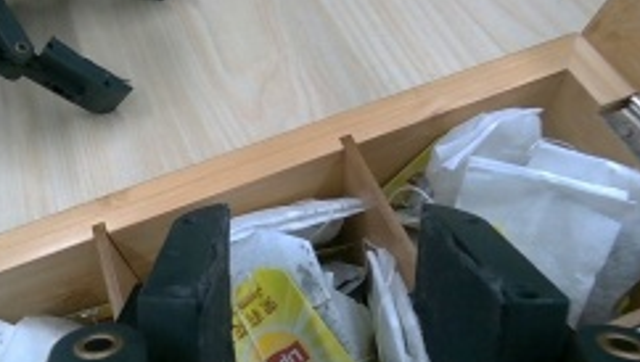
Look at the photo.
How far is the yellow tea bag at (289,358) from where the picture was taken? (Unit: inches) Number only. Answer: 4.8
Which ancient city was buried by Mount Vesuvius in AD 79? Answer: Pompeii was buried when Mount Vesuvius erupted in AD 79.
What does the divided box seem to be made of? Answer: Light brown wood
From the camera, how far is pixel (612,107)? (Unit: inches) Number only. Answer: 6.5
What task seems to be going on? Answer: A gripper seems to be reaching into a compartment to pick up a packet.
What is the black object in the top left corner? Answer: Part of another robot gripper or arm
